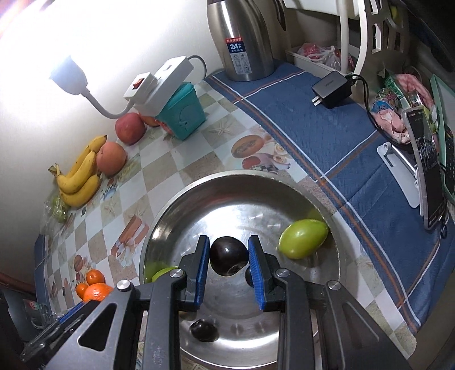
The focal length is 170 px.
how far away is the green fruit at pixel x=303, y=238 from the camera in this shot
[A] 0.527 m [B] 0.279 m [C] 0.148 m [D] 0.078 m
C

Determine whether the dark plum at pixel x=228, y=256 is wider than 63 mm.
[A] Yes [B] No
B

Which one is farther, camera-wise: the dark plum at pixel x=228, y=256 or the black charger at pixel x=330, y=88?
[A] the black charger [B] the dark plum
A

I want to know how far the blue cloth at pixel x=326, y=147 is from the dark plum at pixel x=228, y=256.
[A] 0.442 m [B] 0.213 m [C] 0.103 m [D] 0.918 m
B

